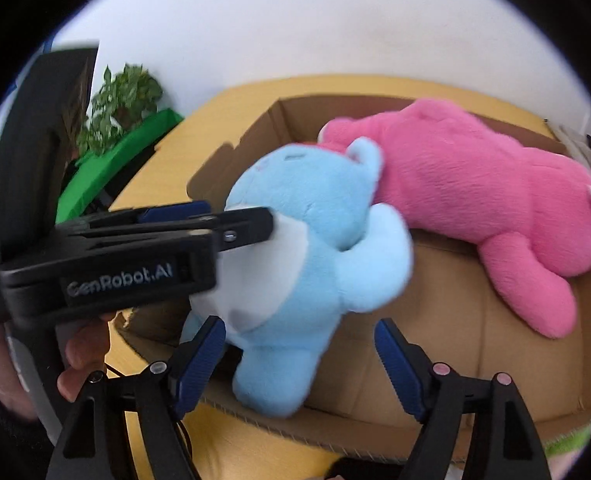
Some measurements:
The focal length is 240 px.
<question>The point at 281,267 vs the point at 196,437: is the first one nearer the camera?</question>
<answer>Yes.</answer>
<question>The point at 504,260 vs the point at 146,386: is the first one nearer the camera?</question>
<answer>No.</answer>
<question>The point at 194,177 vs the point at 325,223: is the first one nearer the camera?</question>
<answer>No.</answer>
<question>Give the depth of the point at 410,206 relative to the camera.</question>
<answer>191 mm or so.</answer>
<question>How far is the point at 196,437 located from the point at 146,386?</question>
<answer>That's roughly 176 mm.</answer>
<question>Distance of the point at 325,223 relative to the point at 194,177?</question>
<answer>Approximately 137 mm.</answer>
